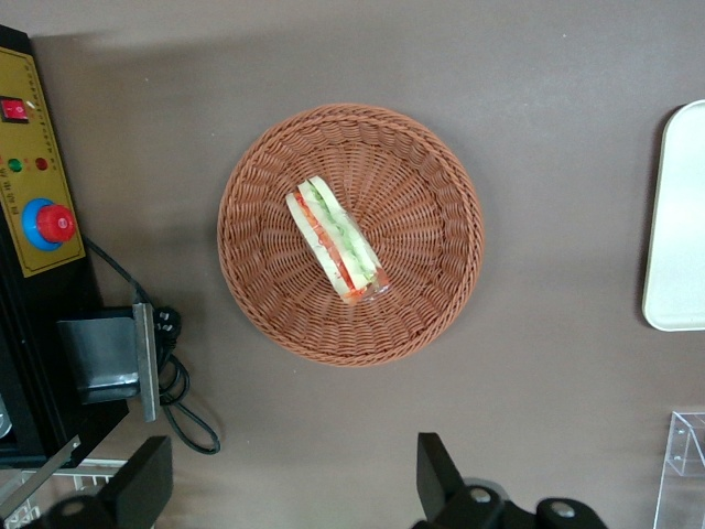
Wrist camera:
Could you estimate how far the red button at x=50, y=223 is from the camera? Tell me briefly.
About 47.1 centimetres from the camera.
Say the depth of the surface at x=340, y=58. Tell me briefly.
I'd say 46.5 centimetres.
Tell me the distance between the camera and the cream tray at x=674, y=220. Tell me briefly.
Somewhere near 48.3 centimetres.
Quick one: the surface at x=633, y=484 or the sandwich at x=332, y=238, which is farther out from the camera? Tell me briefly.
The surface at x=633, y=484 is further.
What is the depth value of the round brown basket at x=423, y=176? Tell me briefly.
Roughly 48.1 centimetres from the viewpoint.
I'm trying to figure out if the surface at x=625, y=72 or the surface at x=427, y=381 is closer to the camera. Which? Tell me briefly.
Closer: the surface at x=625, y=72
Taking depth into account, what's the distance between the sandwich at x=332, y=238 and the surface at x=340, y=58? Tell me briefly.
Estimated: 20.3 centimetres.
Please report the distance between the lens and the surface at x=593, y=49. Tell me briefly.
44.7 centimetres, roughly.
